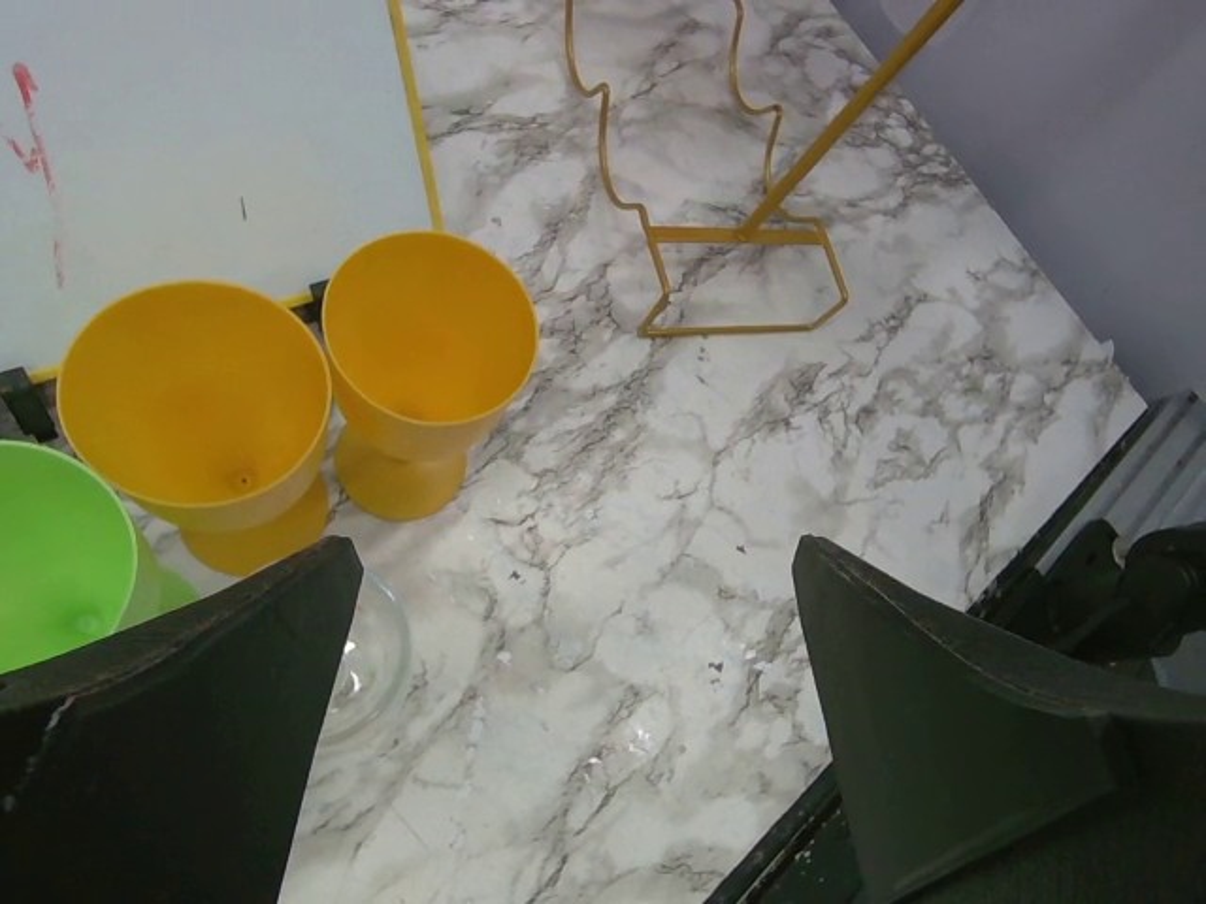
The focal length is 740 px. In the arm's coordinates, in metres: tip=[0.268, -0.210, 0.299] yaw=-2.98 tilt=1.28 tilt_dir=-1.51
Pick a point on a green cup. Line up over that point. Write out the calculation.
Green cup: pixel (81, 575)
Spot straight below the gripper: (420, 685)
Error right in the picture: about -0.146 m
Error up in the picture: about 0.031 m
Picture right, in the arm's axes = (cos(yaw), sin(yaw)) = (cos(-2.98), sin(-2.98)) = (-0.987, -0.161)
Picture up, in the arm's axes = (-sin(yaw), cos(yaw)) = (0.161, -0.987)
Move = error right * picture right + error up * picture up = -0.146 * (-0.987, -0.161) + 0.031 * (0.161, -0.987) = (0.149, -0.007) m
Goal = tip + move = (0.268, -0.210) + (0.149, -0.007) = (0.417, -0.217) m
Length of the move = sqrt(0.149^2 + (-0.007)^2) = 0.149 m
Lined up already (within 0.02 m)? 0.149 >= 0.02, so no
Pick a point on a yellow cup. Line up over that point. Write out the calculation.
Yellow cup: pixel (428, 321)
Spot straight below the gripper: (420, 685)
Error right in the picture: about -0.023 m
Error up in the picture: about 0.151 m
Picture right, in the arm's axes = (cos(yaw), sin(yaw)) = (cos(-2.98), sin(-2.98)) = (-0.987, -0.161)
Picture up, in the arm's axes = (-sin(yaw), cos(yaw)) = (0.161, -0.987)
Move = error right * picture right + error up * picture up = -0.023 * (-0.987, -0.161) + 0.151 * (0.161, -0.987) = (0.047, -0.145) m
Goal = tip + move = (0.268, -0.210) + (0.047, -0.145) = (0.315, -0.355) m
Length of the move = sqrt(0.047^2 + (-0.145)^2) = 0.152 m
Lined up already (within 0.02 m)? 0.152 >= 0.02, so no
